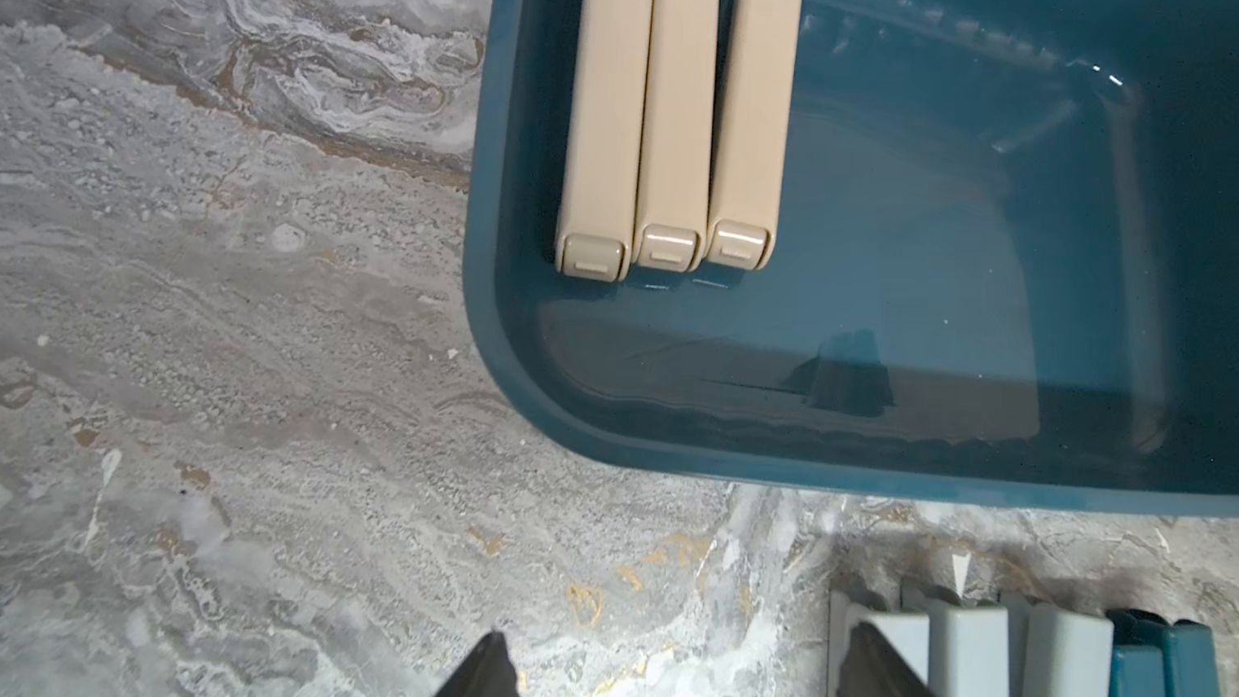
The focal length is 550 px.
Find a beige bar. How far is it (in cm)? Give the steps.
Pixel: (593, 240)
Opposite edges: (574, 80), (644, 88)
Size in the image = √((644 - 574)² + (88 - 80)²) = 70 px
Actual size ≈ 2.5 cm
Depth = focal length · actual size / size in the image = 550 · 2.5 / 70 = 19.6 cm
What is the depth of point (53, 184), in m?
0.183
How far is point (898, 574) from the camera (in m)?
0.236
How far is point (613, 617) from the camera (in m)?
0.205
